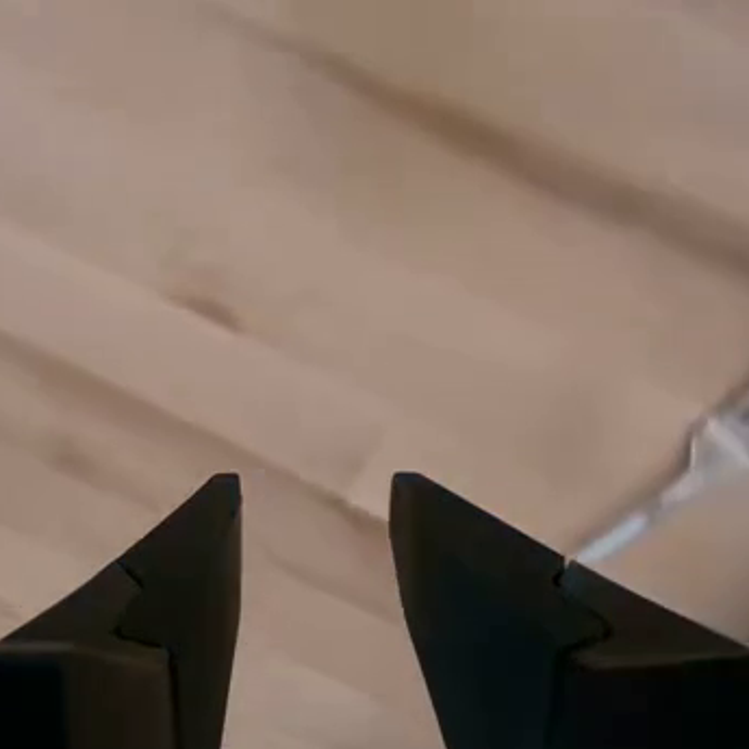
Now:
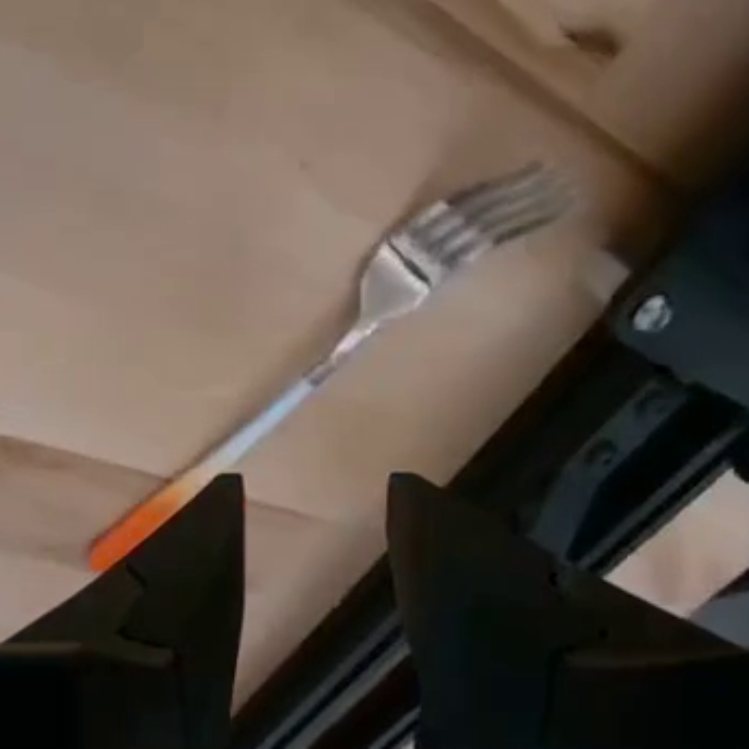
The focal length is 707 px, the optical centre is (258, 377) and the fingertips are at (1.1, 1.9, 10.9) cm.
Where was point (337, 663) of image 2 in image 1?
out of view
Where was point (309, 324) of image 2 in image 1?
[645, 472]
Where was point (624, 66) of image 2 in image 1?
out of view
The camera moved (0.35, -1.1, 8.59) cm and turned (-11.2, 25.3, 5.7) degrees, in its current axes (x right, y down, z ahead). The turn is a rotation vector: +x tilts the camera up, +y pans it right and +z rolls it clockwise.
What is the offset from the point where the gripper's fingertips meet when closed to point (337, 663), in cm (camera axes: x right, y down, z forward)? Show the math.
Same point in image 1: out of view, so can't triangulate
Depth by eye ≈ 26.1 cm
Right of the camera = (x − centre x) × depth / focal length = (337 − 258) × 26.1 / 707 = 2.9 cm
Down from the camera = (y − centre y) × depth / focal length = (663 − 377) × 26.1 / 707 = 10.6 cm
From the fingertips = (right, down, depth) − fingertips = (2.9, 10.6, 26.1) − (1.1, 1.9, 10.9) = (1.8, 8.7, 15.2) cm
Between the fingers? no
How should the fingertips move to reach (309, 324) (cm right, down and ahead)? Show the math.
Same point in image 1: (645, 472)
Lens distortion: small, but the shift is too small to rely on once the turn is undone
Depth by eye ≈ 18.0 cm
Right of the camera = (x − centre x) × depth / focal length = (309 − 258) × 18.0 / 707 = 1.3 cm
Down from the camera = (y − centre y) × depth / focal length = (324 − 377) × 18.0 / 707 = -1.3 cm
From the fingertips = (right, down, depth) − fingertips = (1.3, -1.3, 18.0) − (1.1, 1.9, 10.9) = (0.2, -3.2, 7.1) cm
Between the fingers? no
